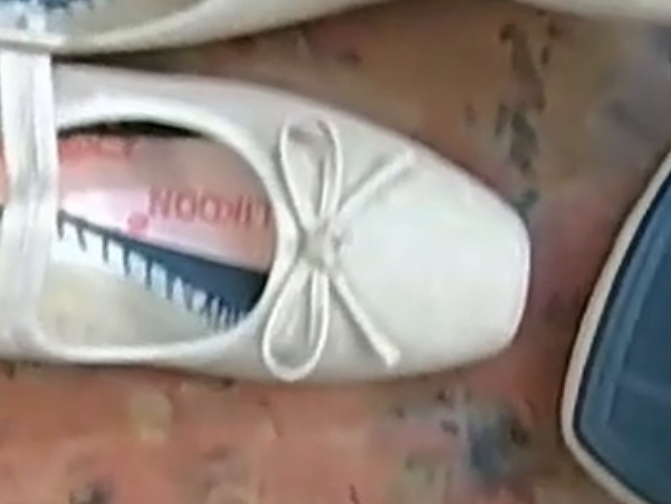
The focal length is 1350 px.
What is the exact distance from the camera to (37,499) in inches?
16.17

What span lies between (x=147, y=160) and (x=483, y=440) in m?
0.139

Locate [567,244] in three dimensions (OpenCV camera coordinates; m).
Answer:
(0.076, -0.003, 0.445)

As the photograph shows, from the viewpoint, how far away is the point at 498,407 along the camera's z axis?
44.1 centimetres

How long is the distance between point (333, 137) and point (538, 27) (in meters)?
0.100

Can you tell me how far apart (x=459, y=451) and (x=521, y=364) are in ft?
0.117

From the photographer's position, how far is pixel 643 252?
0.397m

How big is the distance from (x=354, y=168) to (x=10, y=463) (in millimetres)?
138

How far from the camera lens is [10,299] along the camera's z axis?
1.146 feet

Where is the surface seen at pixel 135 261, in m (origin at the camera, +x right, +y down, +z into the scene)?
(-0.061, 0.003, 0.412)

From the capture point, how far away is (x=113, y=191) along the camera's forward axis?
0.409 meters

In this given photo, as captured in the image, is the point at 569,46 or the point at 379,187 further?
the point at 569,46

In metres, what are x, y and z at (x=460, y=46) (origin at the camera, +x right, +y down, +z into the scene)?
(0.041, -0.067, 0.441)

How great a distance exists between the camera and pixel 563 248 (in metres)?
0.445

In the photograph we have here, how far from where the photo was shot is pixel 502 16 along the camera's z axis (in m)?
0.443

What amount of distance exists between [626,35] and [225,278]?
0.157 meters

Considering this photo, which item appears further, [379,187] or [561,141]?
[561,141]

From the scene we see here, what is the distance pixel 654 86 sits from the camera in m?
0.451

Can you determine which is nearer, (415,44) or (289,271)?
(289,271)

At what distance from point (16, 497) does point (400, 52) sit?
184mm

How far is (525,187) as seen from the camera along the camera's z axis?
44.0 cm
